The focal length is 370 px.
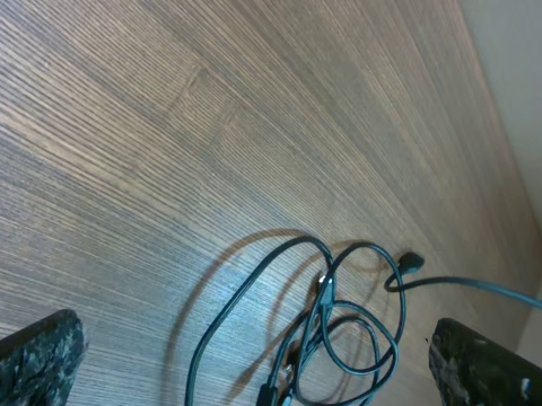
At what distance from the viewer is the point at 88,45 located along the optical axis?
191 mm

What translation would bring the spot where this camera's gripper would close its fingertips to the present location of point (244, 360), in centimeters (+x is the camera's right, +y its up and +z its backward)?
(-1.9, -9.5, -20.4)

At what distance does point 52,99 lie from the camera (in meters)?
0.18

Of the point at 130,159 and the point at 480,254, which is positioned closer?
the point at 130,159

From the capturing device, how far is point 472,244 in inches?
22.33

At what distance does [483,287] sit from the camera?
62.9 centimetres

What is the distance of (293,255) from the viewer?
316 millimetres

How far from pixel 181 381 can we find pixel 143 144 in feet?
0.56

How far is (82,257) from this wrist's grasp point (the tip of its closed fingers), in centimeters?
15.2

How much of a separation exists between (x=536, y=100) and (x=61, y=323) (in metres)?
0.61

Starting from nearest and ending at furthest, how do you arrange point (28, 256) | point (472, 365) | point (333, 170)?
1. point (472, 365)
2. point (28, 256)
3. point (333, 170)

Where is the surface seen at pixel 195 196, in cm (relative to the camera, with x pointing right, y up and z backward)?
(-5.1, 0.4, -24.7)

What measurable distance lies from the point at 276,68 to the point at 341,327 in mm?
262

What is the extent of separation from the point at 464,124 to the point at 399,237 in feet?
0.62

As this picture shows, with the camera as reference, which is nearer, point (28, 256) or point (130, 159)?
point (28, 256)

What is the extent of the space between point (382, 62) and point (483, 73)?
233 millimetres

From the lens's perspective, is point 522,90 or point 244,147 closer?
point 244,147

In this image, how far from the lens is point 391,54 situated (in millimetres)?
360

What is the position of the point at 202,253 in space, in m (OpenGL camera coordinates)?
(-0.048, -0.035, -0.257)

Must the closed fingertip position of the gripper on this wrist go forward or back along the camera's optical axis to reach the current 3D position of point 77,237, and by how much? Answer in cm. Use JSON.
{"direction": "forward", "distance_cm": 10.7}

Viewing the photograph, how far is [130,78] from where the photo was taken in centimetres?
20.7

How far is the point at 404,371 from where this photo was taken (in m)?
0.49

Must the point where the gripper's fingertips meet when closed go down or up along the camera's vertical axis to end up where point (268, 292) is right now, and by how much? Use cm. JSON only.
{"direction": "down", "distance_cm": 4.0}

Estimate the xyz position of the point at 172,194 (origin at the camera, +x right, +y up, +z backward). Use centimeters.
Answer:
(-6.4, 0.5, -23.5)

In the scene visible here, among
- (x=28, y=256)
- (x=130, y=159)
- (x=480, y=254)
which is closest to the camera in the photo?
(x=28, y=256)

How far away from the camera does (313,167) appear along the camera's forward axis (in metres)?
0.32

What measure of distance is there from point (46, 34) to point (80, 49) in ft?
0.05
